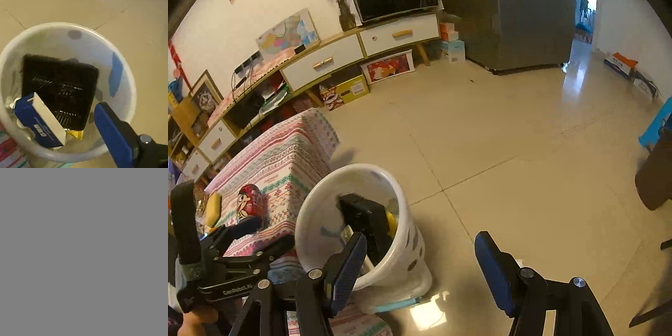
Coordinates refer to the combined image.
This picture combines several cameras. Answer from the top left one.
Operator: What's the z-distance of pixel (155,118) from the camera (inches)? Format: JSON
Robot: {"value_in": 25.9}
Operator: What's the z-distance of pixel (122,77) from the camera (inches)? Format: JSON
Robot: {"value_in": 9.7}
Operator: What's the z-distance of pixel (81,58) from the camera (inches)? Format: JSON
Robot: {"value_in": 11.4}
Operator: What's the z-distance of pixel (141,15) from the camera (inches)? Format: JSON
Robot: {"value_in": 39.3}
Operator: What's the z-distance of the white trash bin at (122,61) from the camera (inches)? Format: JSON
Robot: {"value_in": 9.6}
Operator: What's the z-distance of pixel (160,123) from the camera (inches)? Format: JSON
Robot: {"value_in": 26.0}
